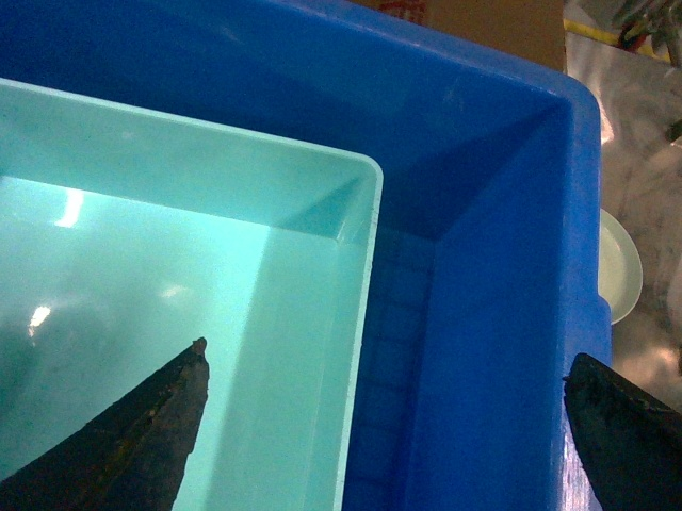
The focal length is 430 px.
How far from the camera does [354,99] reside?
9.28 inches

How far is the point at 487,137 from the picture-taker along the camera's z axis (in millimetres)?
239

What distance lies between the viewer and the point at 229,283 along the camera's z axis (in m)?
0.309

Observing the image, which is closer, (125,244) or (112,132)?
(112,132)

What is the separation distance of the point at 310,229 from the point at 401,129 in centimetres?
10.8

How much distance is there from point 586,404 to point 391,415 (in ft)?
0.758

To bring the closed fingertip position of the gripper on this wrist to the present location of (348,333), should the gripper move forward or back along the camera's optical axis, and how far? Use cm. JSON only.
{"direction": "forward", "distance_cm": 12.1}

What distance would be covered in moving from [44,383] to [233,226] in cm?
15.8

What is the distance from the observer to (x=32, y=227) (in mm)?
300

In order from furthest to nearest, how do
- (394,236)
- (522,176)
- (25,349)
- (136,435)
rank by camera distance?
1. (394,236)
2. (25,349)
3. (522,176)
4. (136,435)

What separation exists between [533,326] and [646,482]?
0.346 feet

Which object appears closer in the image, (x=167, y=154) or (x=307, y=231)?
(x=167, y=154)

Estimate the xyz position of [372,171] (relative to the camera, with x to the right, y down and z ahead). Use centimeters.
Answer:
(1.4, -5.3, 24.3)

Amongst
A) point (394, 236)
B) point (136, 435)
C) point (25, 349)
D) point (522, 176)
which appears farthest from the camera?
point (394, 236)

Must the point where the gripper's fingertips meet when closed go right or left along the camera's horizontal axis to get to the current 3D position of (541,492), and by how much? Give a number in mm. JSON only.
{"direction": "right", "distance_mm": 56}

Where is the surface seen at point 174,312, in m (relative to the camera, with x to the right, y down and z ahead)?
(-0.120, 0.034, 0.297)

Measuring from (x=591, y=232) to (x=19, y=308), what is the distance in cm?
34.0

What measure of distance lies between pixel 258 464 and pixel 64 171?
0.237 meters

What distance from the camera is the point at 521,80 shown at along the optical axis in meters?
0.210

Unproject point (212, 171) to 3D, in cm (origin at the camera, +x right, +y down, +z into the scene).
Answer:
(-8.4, -5.8, 26.7)

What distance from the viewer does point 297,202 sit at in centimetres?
28.9

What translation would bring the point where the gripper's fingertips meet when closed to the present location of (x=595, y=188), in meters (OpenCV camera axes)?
(0.104, -0.057, 0.092)

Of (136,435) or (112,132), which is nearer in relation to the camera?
(136,435)

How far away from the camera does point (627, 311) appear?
592 millimetres

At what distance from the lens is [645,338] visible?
604 mm

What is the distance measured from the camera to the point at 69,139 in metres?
0.255

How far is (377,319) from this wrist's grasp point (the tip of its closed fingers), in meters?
0.230
